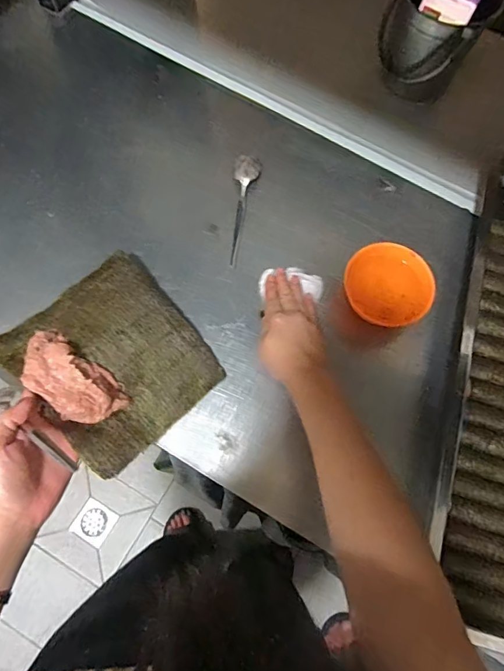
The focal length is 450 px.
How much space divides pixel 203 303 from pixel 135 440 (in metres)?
0.190

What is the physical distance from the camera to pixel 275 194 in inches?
24.76

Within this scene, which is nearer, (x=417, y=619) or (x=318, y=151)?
(x=417, y=619)

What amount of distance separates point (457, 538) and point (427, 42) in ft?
2.069

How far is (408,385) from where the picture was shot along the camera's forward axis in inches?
23.24

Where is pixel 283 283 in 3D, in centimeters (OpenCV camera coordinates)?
(3.9, -6.6, 56.6)

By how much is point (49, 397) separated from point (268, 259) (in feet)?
1.053

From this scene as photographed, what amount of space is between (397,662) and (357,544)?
0.077m

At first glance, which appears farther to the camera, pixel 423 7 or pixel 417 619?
pixel 423 7

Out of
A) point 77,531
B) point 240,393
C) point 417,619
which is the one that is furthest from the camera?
point 77,531

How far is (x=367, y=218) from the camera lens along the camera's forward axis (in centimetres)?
64.7

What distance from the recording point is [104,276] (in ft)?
1.712

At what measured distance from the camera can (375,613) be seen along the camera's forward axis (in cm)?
31.2

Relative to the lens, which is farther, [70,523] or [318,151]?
[70,523]

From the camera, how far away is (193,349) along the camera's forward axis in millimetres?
533

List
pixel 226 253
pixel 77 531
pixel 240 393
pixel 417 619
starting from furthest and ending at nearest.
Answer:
pixel 77 531 > pixel 226 253 > pixel 240 393 > pixel 417 619

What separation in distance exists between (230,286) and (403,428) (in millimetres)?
286

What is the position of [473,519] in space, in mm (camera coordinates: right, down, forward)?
(234, 194, 480)

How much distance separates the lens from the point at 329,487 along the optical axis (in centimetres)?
39.6

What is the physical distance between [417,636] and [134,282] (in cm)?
42.2

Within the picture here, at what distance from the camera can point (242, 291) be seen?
582 mm

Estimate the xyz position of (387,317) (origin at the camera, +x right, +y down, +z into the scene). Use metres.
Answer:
(0.164, -0.022, 0.550)

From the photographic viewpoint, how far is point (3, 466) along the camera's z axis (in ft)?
1.238
